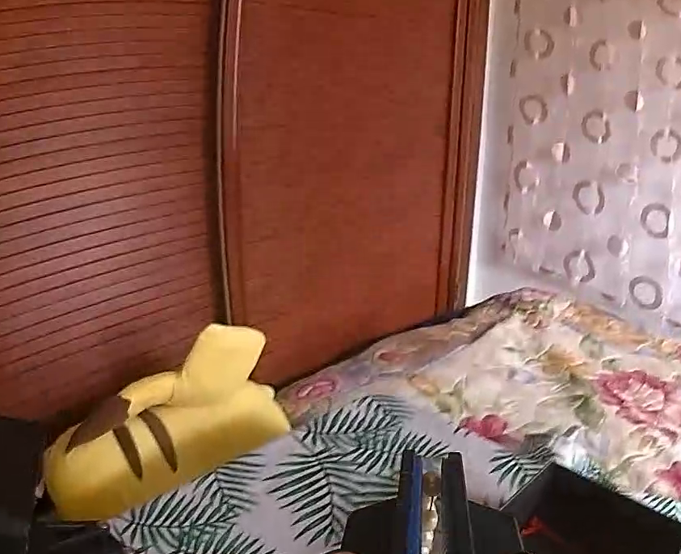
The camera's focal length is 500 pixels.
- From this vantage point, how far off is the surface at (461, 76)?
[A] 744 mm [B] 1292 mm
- B
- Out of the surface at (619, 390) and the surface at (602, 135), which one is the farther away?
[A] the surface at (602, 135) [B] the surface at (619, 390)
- A
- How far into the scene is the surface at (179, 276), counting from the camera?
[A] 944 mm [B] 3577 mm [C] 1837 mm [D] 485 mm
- A
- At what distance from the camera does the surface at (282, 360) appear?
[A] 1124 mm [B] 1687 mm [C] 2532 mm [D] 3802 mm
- A
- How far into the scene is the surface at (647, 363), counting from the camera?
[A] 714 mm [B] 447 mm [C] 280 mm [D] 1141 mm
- D
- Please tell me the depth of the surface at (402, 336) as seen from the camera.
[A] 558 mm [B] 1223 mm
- B
